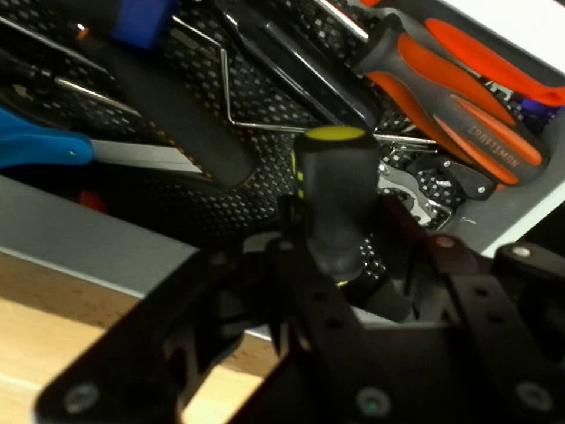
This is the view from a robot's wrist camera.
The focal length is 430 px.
The screwdriver seen at (336,167) and the spot at (488,178): which of them is farther from the lens?
spot at (488,178)
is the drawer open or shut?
it's open
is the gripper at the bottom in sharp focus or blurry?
a bit blurry
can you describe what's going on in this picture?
a black gripper is reaching over an open drawer full of hand tools, with a dark handle with a yellow end between its fingers. around it there are orange and grey handles, black handles, thin metal rods and something with a blue handle, all lying on a dark textured liner. a bit of light wood shows at the bottom left.
How far does the camera sit from the spot at (458,108)? [cm] Round it. Digits only.
22
Does the gap between the lens and the orange-and-grey tool handle seen at (465,129) exceed 10 cm?
yes
the depth at the spot at (130,133)? [cm] Round it. Digits only.
28
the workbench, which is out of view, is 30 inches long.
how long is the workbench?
30 inches
